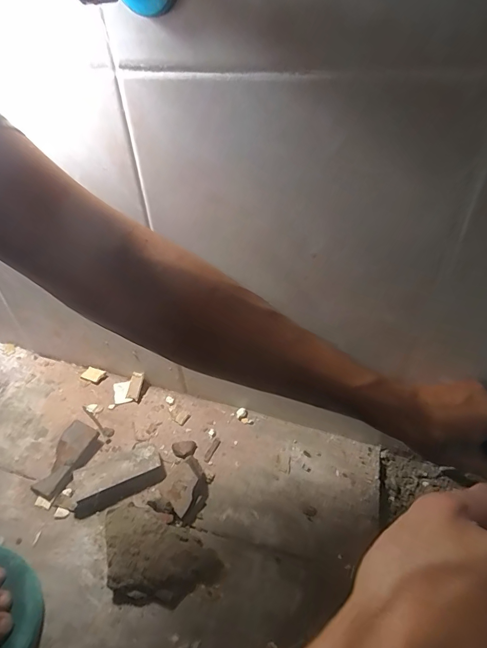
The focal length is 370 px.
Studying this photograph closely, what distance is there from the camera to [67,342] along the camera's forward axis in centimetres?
52.0

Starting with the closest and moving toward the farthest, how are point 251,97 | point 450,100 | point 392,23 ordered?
point 392,23 → point 450,100 → point 251,97

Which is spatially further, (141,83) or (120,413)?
(120,413)

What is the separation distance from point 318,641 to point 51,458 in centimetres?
39.8

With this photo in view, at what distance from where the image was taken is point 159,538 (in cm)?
35.5

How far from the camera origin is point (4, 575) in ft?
1.105

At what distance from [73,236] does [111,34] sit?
145 mm

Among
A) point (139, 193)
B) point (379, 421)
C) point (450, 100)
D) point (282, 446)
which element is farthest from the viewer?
point (282, 446)

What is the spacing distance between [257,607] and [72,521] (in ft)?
0.655

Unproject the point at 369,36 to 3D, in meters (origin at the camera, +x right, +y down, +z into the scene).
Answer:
(0.071, -0.162, 0.204)

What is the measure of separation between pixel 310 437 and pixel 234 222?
0.277m

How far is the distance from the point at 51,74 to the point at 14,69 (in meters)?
0.028

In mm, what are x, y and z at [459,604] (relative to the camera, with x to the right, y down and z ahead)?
(75, 97, 128)

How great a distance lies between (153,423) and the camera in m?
0.470

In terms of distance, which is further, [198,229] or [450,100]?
[198,229]

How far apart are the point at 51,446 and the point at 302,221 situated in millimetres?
390

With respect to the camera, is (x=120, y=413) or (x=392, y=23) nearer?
(x=392, y=23)

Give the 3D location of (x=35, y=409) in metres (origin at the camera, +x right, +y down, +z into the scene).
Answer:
(-0.270, 0.110, 0.494)

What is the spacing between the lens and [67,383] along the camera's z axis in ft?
1.717

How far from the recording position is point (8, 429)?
0.470 meters

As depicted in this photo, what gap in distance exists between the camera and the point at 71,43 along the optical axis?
266mm

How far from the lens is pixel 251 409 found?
18.75 inches

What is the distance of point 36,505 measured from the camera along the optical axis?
399 mm
